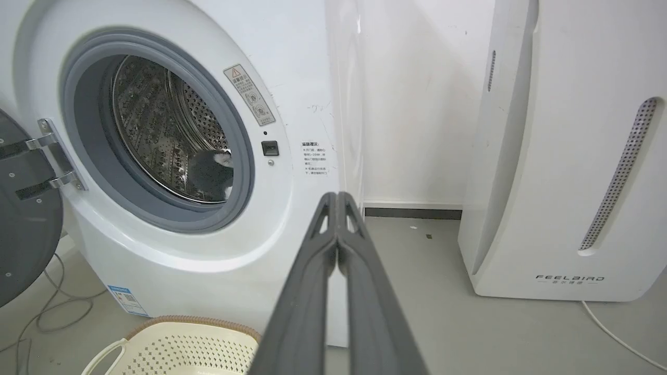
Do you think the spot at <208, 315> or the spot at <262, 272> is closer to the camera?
spot at <262, 272>

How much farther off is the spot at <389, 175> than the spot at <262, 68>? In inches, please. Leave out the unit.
24.2

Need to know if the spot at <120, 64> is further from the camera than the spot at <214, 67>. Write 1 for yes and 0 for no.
1

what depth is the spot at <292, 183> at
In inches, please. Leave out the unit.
14.4

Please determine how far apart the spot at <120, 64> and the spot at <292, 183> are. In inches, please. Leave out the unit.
14.7

